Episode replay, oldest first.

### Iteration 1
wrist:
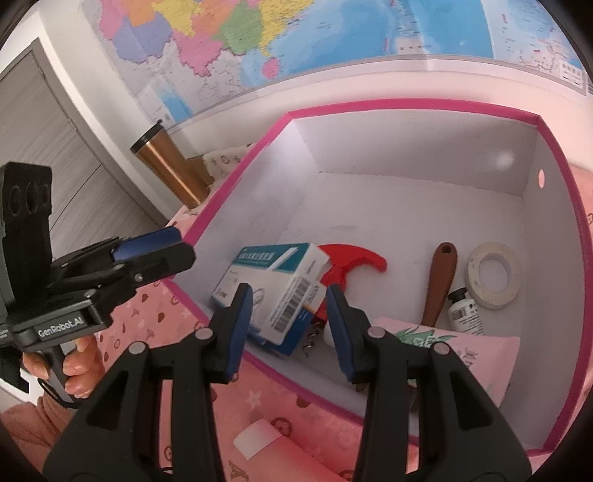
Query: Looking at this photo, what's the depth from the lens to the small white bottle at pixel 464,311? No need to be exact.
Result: Close to 0.12 meters.
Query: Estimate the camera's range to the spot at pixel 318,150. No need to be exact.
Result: Around 0.29 meters.
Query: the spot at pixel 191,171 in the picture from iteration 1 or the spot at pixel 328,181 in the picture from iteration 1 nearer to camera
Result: The spot at pixel 328,181 in the picture from iteration 1 is the nearer one.
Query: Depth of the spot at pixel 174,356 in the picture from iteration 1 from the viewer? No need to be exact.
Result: That's 0.07 meters.

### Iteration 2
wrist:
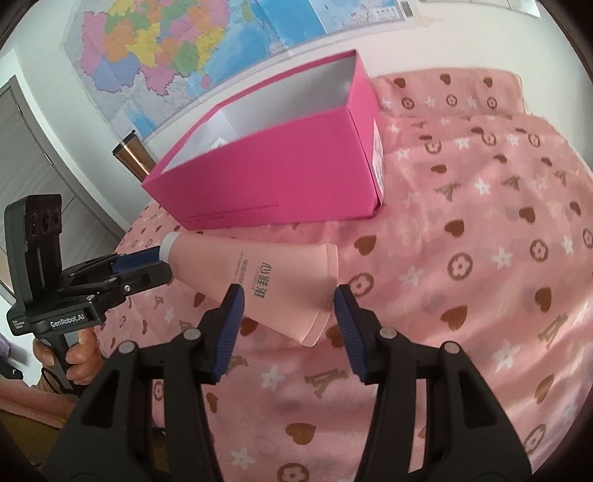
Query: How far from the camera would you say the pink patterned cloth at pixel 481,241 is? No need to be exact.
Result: Around 0.13 meters.
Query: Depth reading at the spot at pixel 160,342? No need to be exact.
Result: Roughly 0.21 meters from the viewpoint.
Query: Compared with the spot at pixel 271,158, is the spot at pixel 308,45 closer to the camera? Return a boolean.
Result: False
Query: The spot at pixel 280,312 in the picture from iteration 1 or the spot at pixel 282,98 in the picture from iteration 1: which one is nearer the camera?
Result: Looks like the spot at pixel 280,312 in the picture from iteration 1.
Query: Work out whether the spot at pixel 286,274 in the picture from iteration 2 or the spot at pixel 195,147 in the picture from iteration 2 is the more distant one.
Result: The spot at pixel 195,147 in the picture from iteration 2 is further.
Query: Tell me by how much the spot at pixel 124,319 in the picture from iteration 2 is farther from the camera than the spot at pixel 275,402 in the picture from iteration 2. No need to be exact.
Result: Just about 0.14 meters.
